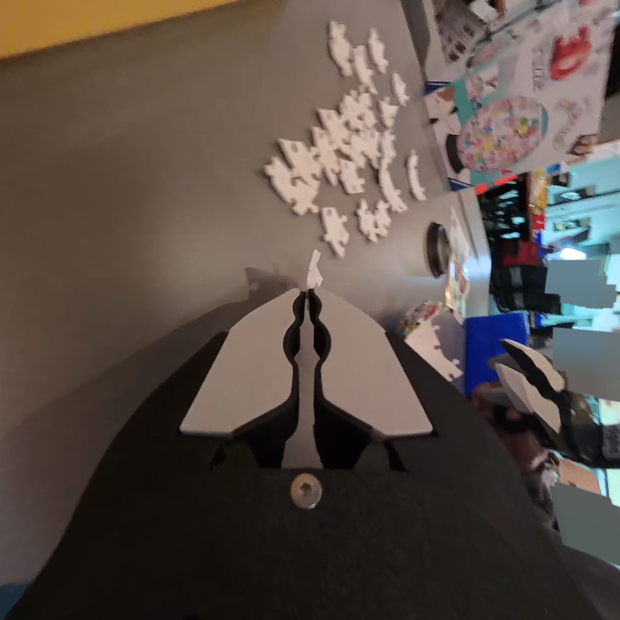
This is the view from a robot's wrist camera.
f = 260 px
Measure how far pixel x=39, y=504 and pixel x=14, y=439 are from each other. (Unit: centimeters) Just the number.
2.3

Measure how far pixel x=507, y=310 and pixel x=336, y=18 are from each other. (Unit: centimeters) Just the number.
427.3

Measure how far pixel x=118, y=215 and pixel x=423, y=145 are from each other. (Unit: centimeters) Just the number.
43.0

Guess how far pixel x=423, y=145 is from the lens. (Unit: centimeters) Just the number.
38.8

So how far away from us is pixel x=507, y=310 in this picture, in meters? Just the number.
3.546

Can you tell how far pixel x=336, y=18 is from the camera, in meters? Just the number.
0.219

